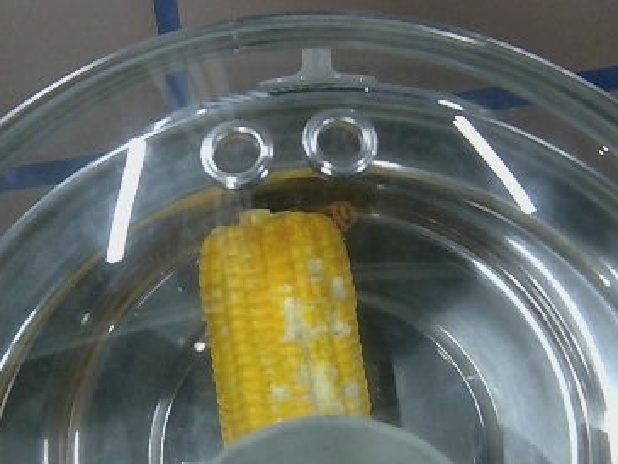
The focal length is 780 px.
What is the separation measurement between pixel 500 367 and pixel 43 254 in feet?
0.520

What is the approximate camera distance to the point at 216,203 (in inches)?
8.90

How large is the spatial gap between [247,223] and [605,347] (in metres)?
0.112

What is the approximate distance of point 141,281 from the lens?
0.241 meters

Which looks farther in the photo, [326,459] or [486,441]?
[486,441]

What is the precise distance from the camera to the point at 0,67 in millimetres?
339

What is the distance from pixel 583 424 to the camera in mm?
249

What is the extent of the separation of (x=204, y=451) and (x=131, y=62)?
14.6cm

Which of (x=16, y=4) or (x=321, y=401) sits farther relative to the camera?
(x=16, y=4)

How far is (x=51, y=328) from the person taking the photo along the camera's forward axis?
22.2 cm

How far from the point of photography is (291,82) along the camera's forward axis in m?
0.211

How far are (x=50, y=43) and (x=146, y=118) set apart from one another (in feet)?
0.491

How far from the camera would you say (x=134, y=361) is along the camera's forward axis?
0.868 ft

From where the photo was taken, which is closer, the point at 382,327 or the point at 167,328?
the point at 167,328

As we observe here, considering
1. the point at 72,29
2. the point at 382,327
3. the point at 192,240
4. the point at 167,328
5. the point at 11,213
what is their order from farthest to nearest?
the point at 72,29, the point at 382,327, the point at 167,328, the point at 192,240, the point at 11,213

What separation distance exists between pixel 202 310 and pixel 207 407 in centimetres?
4.8

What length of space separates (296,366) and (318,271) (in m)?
0.030

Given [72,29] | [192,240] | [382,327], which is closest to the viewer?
[192,240]

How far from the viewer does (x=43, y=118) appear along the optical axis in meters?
0.197

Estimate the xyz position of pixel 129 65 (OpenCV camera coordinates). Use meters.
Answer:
(-0.045, -0.042, 0.201)

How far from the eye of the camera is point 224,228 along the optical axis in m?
0.240

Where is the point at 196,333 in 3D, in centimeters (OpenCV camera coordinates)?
(-4.0, 3.6, 27.7)

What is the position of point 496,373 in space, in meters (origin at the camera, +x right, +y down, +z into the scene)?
(0.066, 0.050, 0.276)
